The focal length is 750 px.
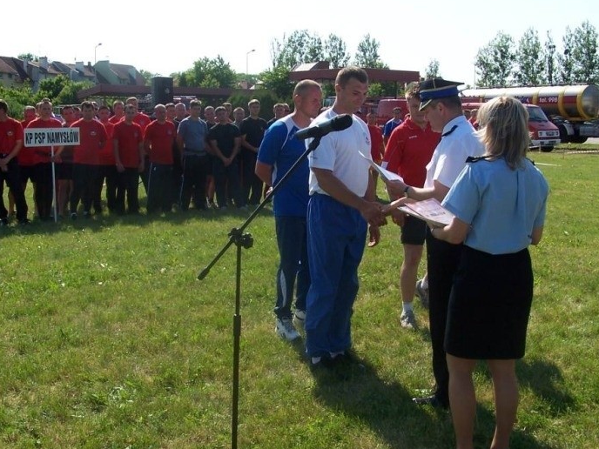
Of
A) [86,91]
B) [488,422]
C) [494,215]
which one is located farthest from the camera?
[86,91]

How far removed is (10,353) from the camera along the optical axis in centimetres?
591

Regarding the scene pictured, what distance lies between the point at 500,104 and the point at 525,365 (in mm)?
2604

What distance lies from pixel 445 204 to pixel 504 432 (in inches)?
48.9

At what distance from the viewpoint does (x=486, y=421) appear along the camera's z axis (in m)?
4.59

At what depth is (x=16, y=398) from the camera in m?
5.04

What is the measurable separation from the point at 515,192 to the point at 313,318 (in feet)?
6.91

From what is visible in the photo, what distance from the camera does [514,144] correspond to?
3554mm

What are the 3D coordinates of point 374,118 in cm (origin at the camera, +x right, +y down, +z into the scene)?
(318, -446, 3165)

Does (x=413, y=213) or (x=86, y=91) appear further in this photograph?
(x=86, y=91)

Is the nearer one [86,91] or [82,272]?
[82,272]

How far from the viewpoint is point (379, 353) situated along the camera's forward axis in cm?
582

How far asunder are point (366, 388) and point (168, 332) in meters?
2.00

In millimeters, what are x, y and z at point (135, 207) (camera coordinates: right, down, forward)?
(-2915, -302, 13441)

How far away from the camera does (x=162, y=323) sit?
21.9 feet

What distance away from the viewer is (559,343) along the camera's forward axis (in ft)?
19.5

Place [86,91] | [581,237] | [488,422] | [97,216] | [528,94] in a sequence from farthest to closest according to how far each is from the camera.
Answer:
[86,91], [528,94], [97,216], [581,237], [488,422]

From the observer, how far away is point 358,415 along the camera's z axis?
470 cm

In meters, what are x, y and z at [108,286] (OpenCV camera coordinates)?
(-2.01, 0.65, 7.95)

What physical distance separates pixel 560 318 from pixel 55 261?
19.3 ft

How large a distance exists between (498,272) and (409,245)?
256cm

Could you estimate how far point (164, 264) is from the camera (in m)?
9.01

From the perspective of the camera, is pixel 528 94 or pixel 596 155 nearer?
pixel 596 155
